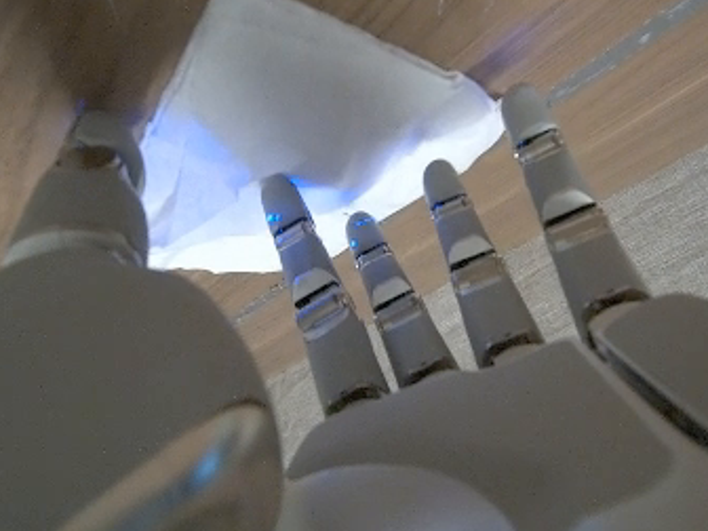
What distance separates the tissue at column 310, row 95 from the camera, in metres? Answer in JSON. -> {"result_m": 0.141}
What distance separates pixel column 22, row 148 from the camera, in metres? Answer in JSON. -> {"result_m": 0.135}
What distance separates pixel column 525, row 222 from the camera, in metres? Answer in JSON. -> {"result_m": 0.411}
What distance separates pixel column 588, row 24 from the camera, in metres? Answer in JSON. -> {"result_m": 0.171}
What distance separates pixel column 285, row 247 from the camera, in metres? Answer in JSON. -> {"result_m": 0.138}
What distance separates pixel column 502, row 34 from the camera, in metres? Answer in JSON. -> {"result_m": 0.160}
